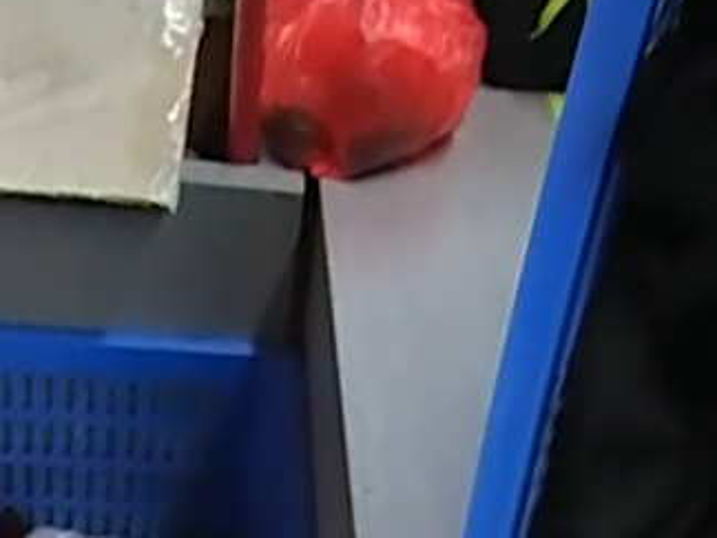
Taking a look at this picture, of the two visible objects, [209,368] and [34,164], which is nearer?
[34,164]

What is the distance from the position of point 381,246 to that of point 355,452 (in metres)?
0.221

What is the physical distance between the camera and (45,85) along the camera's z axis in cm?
96.5

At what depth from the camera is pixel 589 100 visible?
427 mm

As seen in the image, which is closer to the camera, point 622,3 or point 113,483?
point 622,3

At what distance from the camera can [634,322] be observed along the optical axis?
0.507 m

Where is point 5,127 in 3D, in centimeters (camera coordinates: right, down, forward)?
(-25.7, -10.3, 91.2)

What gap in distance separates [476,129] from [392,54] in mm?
141

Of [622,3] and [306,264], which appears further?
[306,264]

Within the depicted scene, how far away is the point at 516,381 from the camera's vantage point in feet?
1.453

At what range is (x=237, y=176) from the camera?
35.25 inches

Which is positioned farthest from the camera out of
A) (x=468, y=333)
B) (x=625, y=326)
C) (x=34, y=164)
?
(x=34, y=164)

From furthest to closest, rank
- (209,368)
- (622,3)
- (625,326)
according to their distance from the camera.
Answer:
(209,368)
(625,326)
(622,3)

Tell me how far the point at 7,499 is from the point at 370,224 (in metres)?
0.378

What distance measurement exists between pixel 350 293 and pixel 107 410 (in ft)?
0.800

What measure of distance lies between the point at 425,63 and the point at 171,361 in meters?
0.296

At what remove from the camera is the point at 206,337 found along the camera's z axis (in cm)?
95.1

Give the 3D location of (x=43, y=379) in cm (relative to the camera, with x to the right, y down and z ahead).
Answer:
(-24.0, 8.4, 95.8)

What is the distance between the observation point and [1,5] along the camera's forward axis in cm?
108.1

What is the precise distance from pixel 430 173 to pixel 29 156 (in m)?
0.286

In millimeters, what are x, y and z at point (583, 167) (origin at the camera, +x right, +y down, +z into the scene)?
(78, -36, 443)

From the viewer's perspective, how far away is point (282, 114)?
35.50 inches

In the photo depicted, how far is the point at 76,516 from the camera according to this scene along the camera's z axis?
1012 mm
